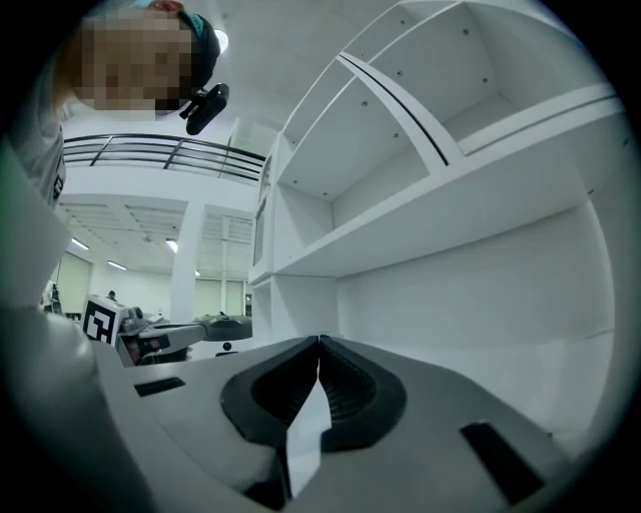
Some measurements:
Input: How far away from the viewer does the spot at column 427, row 193 sit, in inches? Reply in plain English.
Output: That's 4.2 inches.
Input: For this photo, is the spot at column 262, row 120 or the spot at column 233, row 292 closer to the camera? Reply in plain English.
Output: The spot at column 262, row 120 is closer to the camera.
Input: The spot at column 222, row 320 and the spot at column 233, row 221: which is further from the camera? Reply in plain English.
Output: It's the spot at column 233, row 221.
Input: Any idea how far the spot at column 233, row 292 is from the spot at column 427, row 193, in inches? Reply in plain English.
Output: About 236.6 inches, straight-line.
Input: how far away is the spot at column 444, row 254 from the camera in this shot
Measure in inches. Reply in plain English.
Output: 10.7 inches.
Input: Looking at this photo, what's the depth of the spot at column 387, row 189, in inches? Reply in plain English.
Output: Estimated at 15.8 inches.
